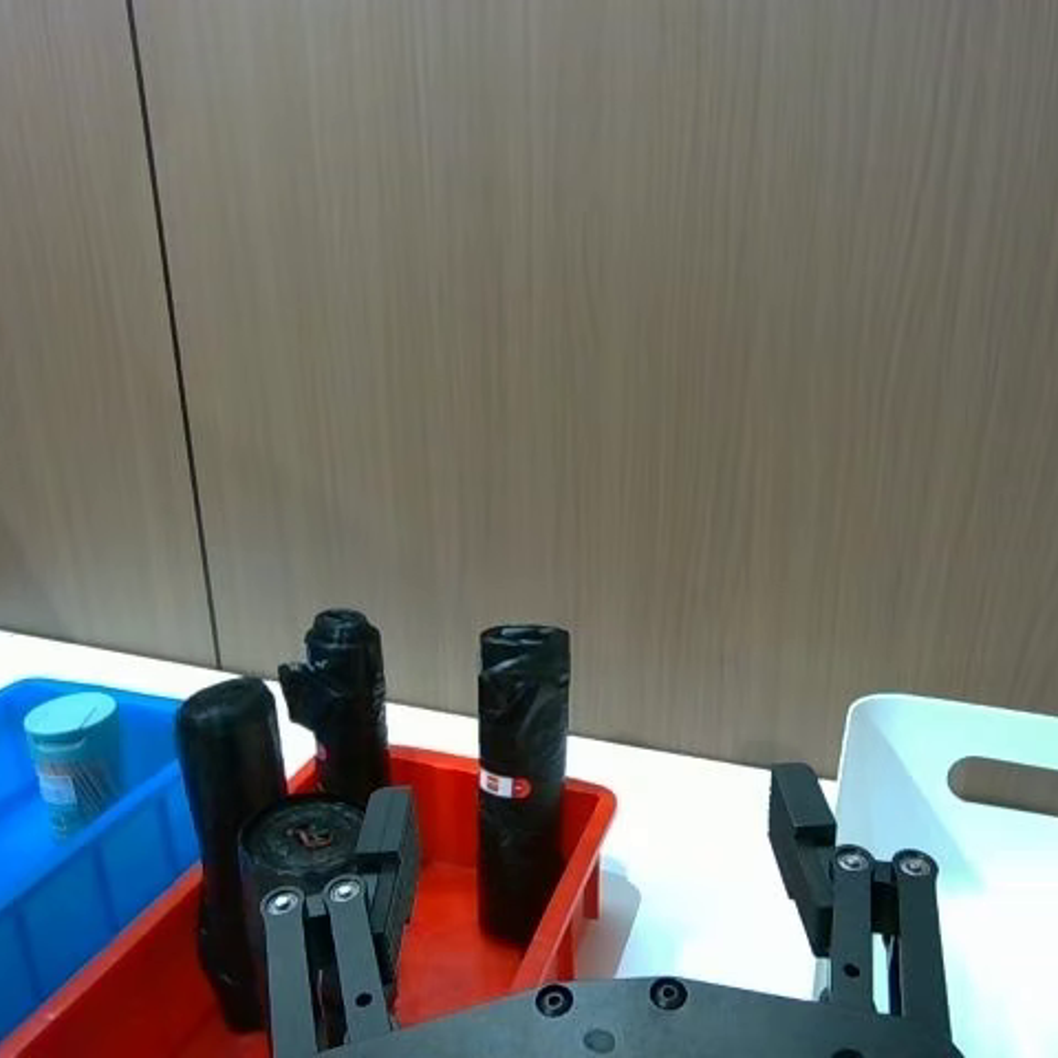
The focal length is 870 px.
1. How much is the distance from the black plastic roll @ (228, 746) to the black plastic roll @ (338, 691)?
9.1 cm
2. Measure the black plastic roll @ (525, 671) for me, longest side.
16.5 cm
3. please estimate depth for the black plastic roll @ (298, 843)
28.3 cm
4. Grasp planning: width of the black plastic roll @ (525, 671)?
4.0 cm
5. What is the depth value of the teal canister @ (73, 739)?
49.6 cm
